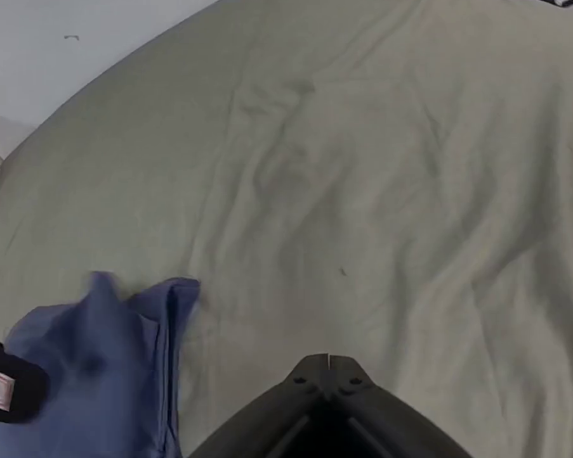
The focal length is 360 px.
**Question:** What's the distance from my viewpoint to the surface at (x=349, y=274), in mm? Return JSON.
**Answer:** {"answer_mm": 245}

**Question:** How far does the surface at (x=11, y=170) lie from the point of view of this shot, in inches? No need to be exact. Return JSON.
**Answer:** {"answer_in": 37}

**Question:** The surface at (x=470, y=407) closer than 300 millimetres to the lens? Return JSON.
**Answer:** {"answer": true}

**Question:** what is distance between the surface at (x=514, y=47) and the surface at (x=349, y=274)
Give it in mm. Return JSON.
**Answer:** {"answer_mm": 304}

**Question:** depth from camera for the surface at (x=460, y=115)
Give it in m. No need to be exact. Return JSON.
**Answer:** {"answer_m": 0.28}

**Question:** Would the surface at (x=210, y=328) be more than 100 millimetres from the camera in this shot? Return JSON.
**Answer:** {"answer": true}

